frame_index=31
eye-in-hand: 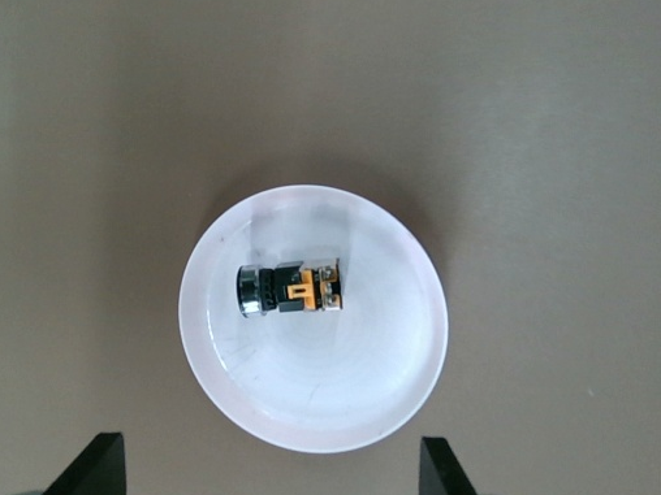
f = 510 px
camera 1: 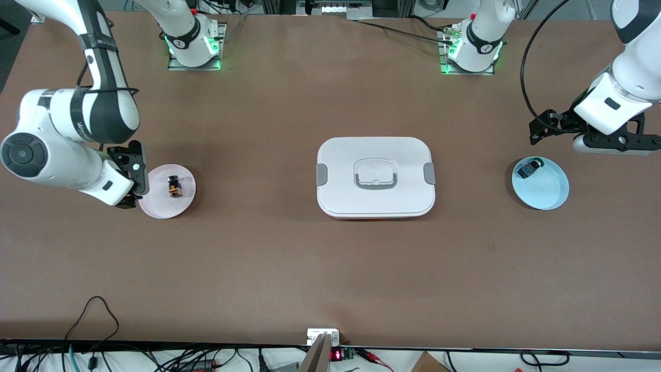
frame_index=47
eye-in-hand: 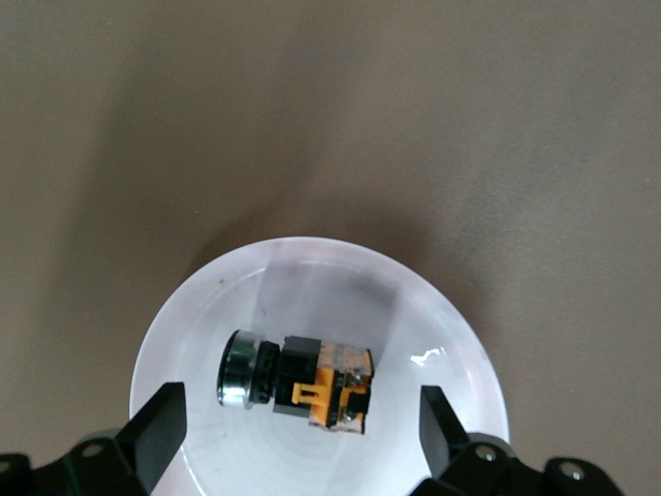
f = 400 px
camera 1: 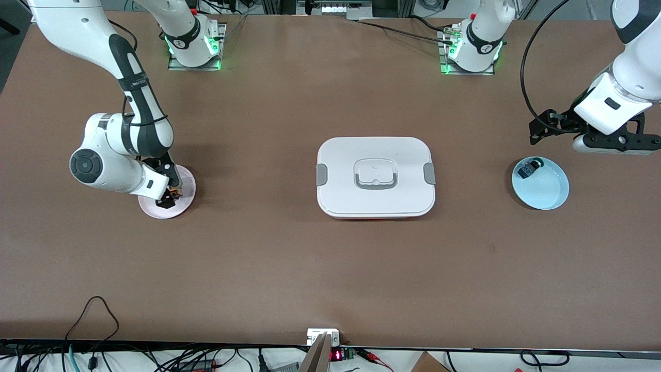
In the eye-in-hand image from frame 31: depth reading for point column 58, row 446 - 0.413 meters
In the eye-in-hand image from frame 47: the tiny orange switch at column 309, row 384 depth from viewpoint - 0.172 meters
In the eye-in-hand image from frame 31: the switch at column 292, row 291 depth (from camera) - 0.314 meters
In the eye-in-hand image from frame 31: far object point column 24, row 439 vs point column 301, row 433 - point column 24, row 439
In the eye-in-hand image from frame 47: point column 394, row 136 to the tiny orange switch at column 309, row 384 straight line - 0.123 meters
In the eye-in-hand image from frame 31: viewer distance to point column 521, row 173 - 0.318 meters
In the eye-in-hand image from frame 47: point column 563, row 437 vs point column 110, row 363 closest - point column 563, row 437
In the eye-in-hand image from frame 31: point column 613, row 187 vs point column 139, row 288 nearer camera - point column 613, row 187
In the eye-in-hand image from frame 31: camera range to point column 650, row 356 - 0.318 meters
